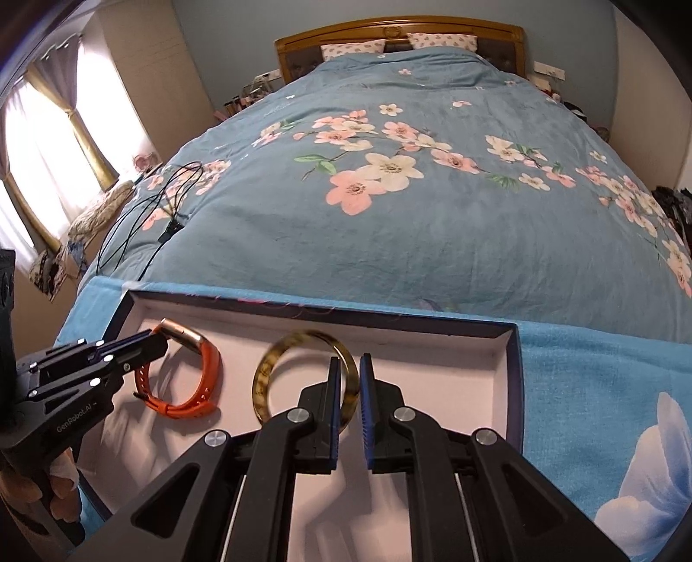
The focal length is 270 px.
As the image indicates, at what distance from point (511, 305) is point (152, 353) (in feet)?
1.08

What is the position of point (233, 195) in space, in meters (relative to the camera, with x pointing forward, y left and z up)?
(0.381, 0.185, 0.170)

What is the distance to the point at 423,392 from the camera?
0.13m

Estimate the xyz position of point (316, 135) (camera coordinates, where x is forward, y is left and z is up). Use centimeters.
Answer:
(43.0, 5.8, 30.9)

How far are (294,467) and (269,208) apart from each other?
345 millimetres

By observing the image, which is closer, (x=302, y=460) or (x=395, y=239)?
(x=302, y=460)

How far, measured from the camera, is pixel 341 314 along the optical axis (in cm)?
13.4

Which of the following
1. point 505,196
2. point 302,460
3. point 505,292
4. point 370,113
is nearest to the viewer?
point 302,460

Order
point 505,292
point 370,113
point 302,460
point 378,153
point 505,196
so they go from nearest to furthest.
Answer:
point 302,460, point 505,292, point 505,196, point 378,153, point 370,113

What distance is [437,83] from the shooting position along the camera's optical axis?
832mm

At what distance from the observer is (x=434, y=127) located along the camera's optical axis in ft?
1.64

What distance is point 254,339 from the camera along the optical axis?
0.539 ft

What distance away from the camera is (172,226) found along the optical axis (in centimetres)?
47.5

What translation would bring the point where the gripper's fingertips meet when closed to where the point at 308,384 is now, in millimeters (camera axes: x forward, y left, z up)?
(12, 23, -11)

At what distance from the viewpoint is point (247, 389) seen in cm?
14.6

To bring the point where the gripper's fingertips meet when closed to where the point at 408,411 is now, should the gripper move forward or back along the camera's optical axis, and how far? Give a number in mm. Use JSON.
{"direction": "back", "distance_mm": 50}

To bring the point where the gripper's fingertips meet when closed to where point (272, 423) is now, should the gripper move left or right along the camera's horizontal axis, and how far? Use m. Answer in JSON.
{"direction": "left", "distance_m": 0.024}

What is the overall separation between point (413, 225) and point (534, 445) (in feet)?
0.83

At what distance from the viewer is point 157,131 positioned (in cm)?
146.6

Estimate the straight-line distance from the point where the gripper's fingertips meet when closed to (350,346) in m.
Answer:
0.02

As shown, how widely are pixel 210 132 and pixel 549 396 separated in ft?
4.29

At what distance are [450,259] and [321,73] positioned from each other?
1.56 metres

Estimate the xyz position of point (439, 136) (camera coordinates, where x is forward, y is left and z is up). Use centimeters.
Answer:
(46.9, -19.7, 34.9)

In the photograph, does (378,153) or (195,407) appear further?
(378,153)

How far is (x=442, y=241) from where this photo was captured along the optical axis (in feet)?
0.91

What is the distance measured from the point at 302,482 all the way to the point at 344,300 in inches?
8.50

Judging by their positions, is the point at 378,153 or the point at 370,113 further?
the point at 370,113
